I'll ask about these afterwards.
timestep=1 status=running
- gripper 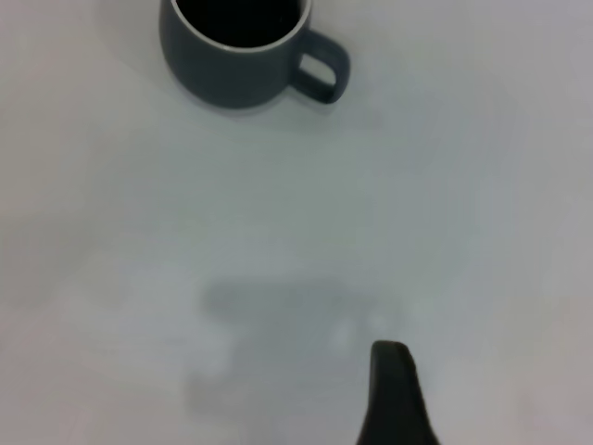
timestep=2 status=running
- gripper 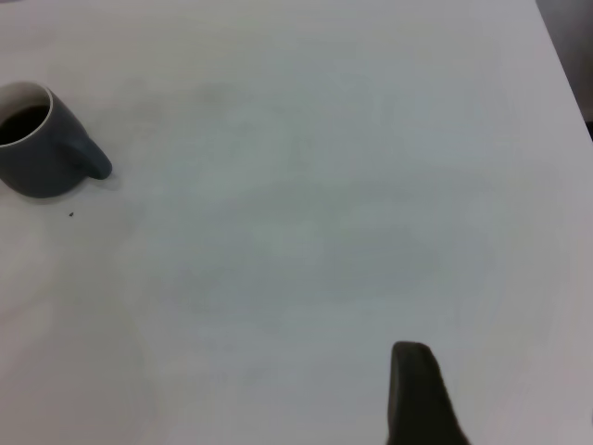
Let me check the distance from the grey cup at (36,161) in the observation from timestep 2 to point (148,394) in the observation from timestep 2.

I'd say 238 millimetres.

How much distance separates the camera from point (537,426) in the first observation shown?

About 413 millimetres from the camera.

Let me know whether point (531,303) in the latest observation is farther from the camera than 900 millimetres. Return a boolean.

False

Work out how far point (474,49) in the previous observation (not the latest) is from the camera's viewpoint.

I'd say 459 millimetres.

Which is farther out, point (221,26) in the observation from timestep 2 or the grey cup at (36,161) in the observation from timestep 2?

I think point (221,26) in the observation from timestep 2.

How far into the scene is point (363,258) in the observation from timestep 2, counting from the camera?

517 millimetres or so.

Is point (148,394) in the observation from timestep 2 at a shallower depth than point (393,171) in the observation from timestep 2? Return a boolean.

True

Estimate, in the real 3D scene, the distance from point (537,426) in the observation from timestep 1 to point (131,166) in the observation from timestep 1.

I get 344 millimetres.

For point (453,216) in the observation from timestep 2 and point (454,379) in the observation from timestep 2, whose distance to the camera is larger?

Point (453,216) in the observation from timestep 2 is farther.

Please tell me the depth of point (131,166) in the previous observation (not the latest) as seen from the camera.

Estimated at 387 millimetres.

